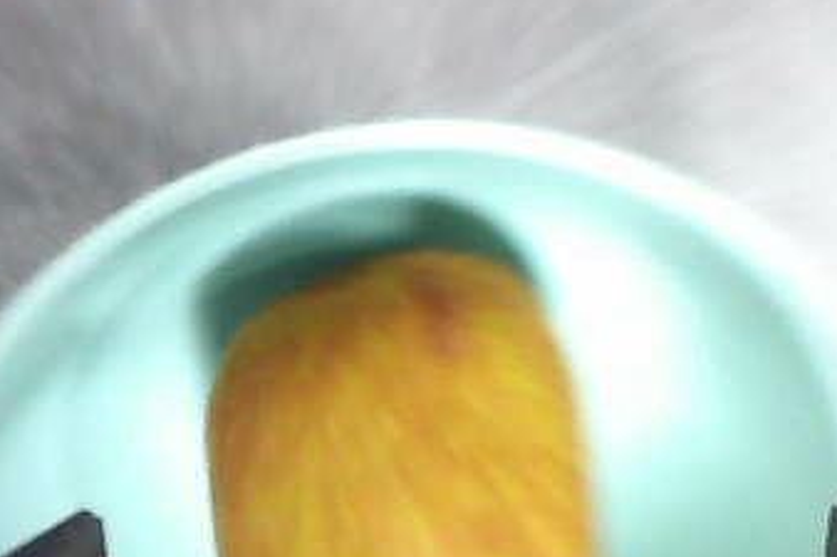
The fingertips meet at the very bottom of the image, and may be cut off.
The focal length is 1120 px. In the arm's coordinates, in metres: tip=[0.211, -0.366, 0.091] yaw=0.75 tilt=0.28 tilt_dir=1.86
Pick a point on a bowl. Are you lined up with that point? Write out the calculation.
Bowl: pixel (731, 412)
Where the gripper would land: (459, 480)
Error right in the image ≈ 0.053 m
Error up in the image ≈ -0.003 m
Image right, in the arm's axes = (cos(yaw), sin(yaw)) = (cos(0.75), sin(0.75)) = (0.732, 0.682)
Image up, in the arm's axes = (-sin(yaw), cos(yaw)) = (-0.682, 0.732)
Move = error right * image right + error up * image up = 0.053 * (0.732, 0.682) + (-0.003) * (-0.682, 0.732) = (0.041, 0.034) m
Goal = tip + move = (0.211, -0.366) + (0.041, 0.034) = (0.252, -0.332) m
Length of the move = sqrt(0.041^2 + 0.034^2) = 0.053 m
Lined up (within 0.02 m)? 0.053 >= 0.02, so no
